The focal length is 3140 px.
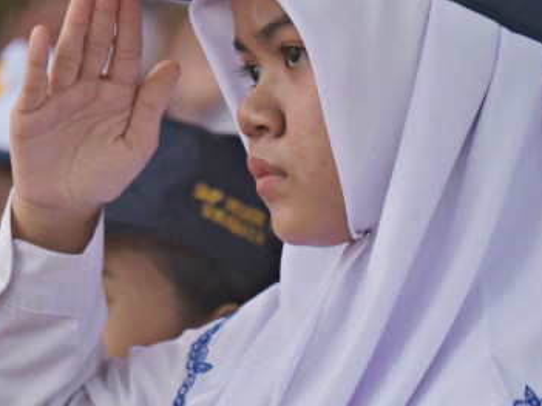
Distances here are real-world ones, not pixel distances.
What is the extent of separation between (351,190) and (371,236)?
197 mm

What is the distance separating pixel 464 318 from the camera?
3.61 meters

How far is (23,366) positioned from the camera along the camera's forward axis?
14.2ft

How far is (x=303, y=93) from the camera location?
3847 millimetres

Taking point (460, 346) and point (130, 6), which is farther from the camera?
point (130, 6)

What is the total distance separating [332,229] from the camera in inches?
154

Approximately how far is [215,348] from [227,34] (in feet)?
1.42

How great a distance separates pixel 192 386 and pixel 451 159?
0.74 m

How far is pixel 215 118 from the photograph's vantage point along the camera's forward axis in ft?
26.9

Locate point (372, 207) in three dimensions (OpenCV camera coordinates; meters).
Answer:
(0.13, 0.01, 3.85)

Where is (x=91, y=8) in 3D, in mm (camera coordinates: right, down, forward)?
(-238, -259, 4178)

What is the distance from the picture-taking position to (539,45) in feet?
12.4

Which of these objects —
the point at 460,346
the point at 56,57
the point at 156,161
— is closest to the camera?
the point at 460,346

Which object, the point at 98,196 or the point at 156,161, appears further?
the point at 156,161

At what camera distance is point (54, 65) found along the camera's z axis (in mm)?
4183

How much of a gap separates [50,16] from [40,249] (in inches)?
229

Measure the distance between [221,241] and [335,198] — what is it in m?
1.49

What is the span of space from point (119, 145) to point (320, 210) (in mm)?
496

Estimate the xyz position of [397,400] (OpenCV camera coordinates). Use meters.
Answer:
(0.14, 0.22, 3.52)

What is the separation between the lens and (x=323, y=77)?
371 centimetres

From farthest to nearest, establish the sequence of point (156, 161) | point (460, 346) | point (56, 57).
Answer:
point (156, 161) > point (56, 57) > point (460, 346)

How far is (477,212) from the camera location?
3.58 meters
